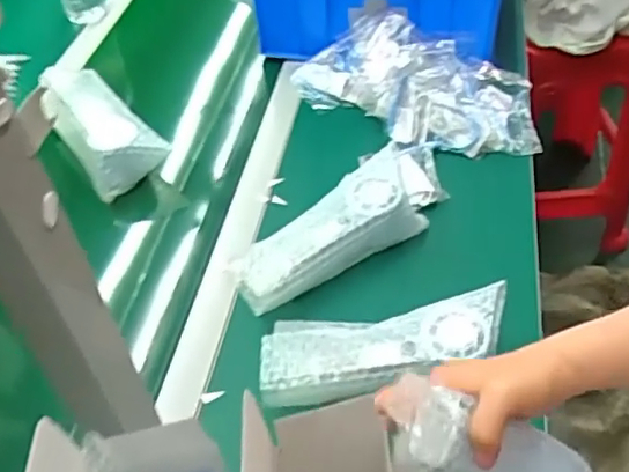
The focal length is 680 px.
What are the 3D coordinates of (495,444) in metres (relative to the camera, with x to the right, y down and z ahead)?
(0.108, 0.124, 0.421)

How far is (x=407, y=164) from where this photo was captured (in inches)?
31.15

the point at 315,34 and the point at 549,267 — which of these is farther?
the point at 549,267

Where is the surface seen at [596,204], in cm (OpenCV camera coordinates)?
(63.1, -7.2, 154.3)

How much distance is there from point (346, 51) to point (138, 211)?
335 millimetres

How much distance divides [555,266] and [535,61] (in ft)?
1.78

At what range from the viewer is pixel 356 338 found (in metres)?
0.60

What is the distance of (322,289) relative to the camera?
70.8 cm

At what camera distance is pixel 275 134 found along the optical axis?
93.4 centimetres

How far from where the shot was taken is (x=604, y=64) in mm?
1287

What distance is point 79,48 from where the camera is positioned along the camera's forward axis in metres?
1.14

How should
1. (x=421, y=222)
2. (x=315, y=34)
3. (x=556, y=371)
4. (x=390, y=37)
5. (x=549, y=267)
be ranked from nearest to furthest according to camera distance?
1. (x=556, y=371)
2. (x=421, y=222)
3. (x=390, y=37)
4. (x=315, y=34)
5. (x=549, y=267)

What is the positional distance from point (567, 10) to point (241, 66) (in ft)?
2.13

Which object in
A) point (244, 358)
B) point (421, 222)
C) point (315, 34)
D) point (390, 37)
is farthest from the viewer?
point (315, 34)

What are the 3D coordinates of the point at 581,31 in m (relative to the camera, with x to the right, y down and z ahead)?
(0.496, -0.380, 1.257)

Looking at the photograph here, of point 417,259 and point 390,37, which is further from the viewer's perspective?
point 390,37

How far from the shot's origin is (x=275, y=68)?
990mm

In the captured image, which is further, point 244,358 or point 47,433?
point 244,358

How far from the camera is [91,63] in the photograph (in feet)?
3.89

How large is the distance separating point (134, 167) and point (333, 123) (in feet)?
0.84

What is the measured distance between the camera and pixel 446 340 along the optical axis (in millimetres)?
586

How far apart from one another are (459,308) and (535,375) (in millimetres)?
164

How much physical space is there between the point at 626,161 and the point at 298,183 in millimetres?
985
